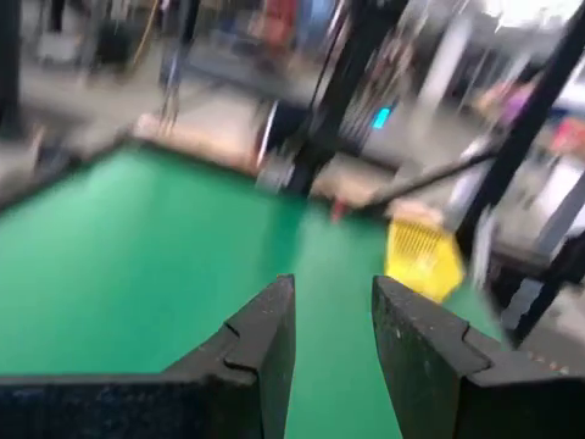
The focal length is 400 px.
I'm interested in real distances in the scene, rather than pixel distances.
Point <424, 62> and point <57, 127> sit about 11.8 feet from each other.
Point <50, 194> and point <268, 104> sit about 2.1 feet from each other.
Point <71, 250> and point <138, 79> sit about 14.7 feet from each other.
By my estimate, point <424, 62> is 14.0 feet from the camera.
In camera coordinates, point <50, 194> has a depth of 1.9 feet.
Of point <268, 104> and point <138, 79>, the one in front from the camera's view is point <268, 104>.
